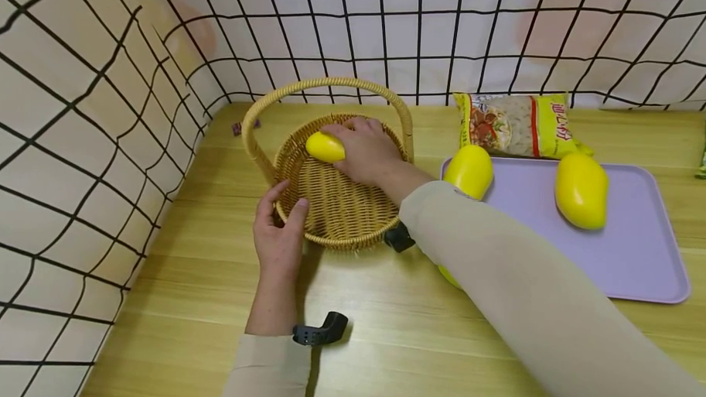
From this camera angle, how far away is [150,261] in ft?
1.860

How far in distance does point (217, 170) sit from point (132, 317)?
26.6 cm

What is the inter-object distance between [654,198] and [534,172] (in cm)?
15.7

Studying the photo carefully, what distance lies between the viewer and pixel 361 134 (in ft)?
1.674

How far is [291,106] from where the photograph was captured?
0.694 metres

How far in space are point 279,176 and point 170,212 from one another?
19.7 centimetres

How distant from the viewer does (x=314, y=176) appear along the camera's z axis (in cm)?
60.7

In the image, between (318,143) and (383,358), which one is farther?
(318,143)

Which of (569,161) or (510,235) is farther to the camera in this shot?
(569,161)

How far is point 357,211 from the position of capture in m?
0.568

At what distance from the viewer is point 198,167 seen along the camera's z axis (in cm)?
65.7

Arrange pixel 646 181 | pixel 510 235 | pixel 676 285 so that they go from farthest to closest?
pixel 646 181 > pixel 676 285 > pixel 510 235

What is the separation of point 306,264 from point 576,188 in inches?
15.26

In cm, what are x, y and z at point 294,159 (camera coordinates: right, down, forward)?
(-9.4, -7.0, 59.7)

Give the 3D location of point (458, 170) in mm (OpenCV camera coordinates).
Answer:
(151, -46, 529)

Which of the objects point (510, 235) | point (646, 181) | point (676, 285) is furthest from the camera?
point (646, 181)

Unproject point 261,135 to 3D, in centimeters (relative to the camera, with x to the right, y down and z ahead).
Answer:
(-16.5, -12.7, 67.0)

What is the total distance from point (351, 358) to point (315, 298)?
0.299 feet

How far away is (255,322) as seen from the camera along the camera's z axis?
1.464 feet

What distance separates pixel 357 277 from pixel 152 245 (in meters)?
0.314

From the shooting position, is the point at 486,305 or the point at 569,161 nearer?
the point at 486,305

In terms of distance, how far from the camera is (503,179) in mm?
559

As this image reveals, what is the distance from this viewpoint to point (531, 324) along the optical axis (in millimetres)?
280
